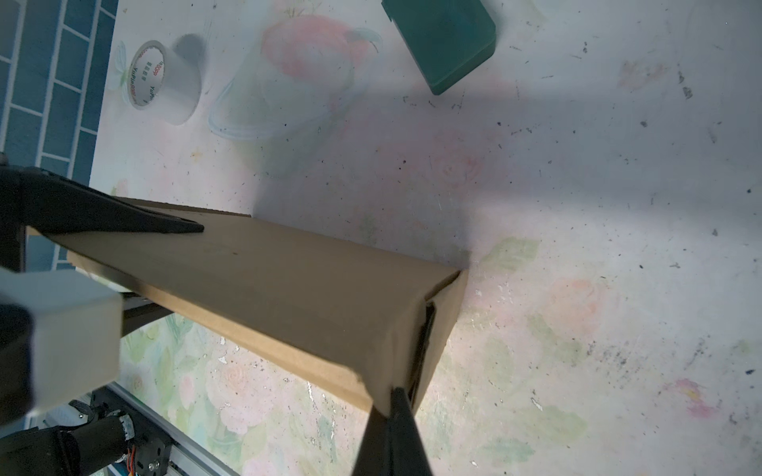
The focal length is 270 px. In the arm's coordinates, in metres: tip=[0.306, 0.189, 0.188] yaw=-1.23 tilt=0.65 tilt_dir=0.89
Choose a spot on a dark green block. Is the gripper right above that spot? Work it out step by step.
Dark green block: pixel (445, 28)
Where the gripper would land: (403, 379)
Error right in the image ≈ 0.004 m
Error up in the image ≈ 0.255 m
Image right, in the arm's axes = (cos(yaw), sin(yaw)) = (cos(-1.23), sin(-1.23)) = (0.334, -0.942)
Image up, in the arm's axes = (-sin(yaw), cos(yaw)) = (0.942, 0.334)
Move = error right × image right + error up × image up = 0.004 × (0.334, -0.942) + 0.255 × (0.942, 0.334) = (0.242, 0.081) m
New position = tip + move = (0.306, 0.189) + (0.242, 0.081) = (0.548, 0.270) m
Length of the move = √(0.242² + 0.081²) = 0.255 m
Lined up (within 0.02 m)? 0.255 ≥ 0.02, so no
